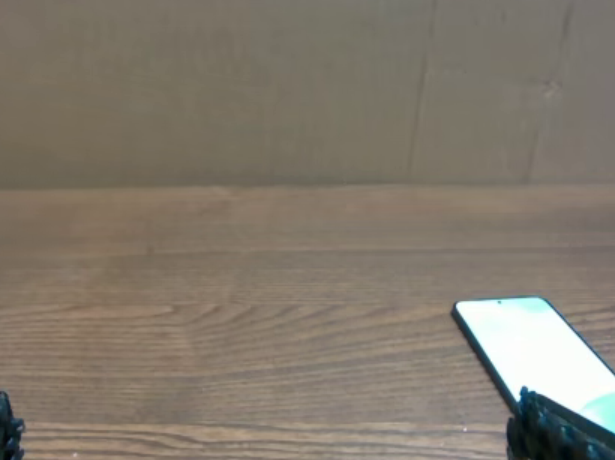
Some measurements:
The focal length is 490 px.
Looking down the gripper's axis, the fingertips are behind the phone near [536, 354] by 20 cm.
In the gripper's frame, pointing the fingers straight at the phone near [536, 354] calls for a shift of 20 cm right and 14 cm down.
